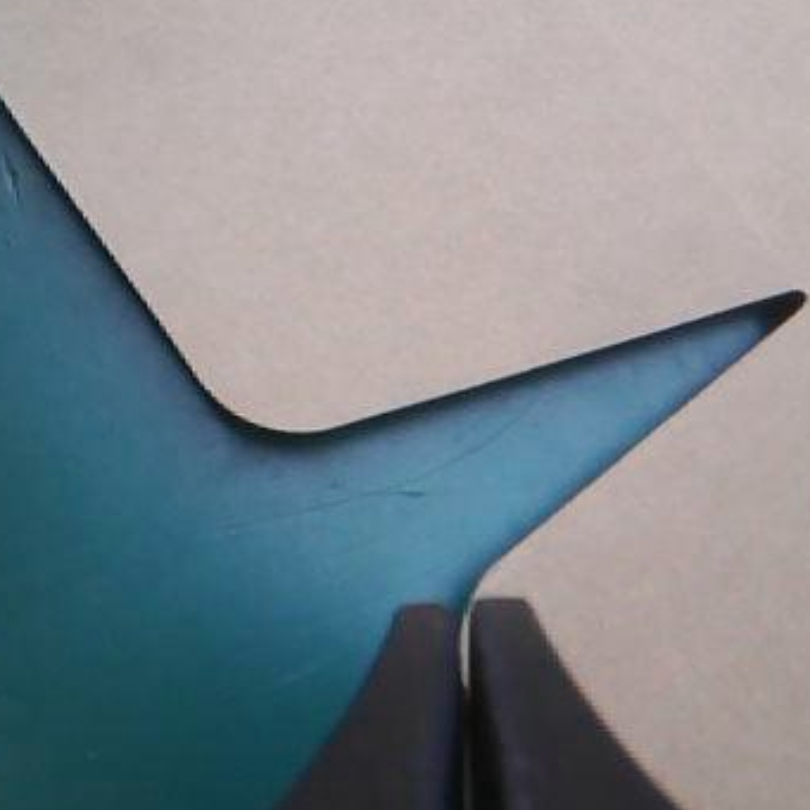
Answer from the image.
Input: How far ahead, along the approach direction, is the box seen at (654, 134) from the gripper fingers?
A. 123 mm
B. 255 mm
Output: A
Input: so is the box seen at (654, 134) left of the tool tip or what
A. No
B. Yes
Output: A
